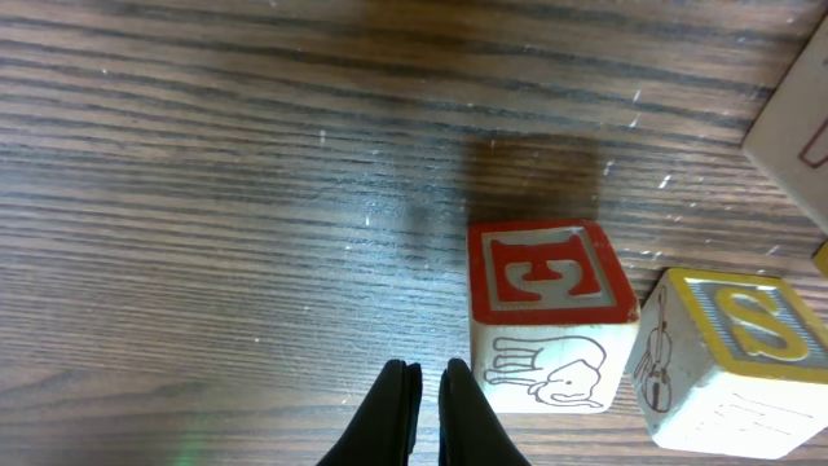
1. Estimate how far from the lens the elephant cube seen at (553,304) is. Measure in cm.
Around 8 cm.
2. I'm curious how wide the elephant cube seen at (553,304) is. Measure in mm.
It's about 31 mm across.
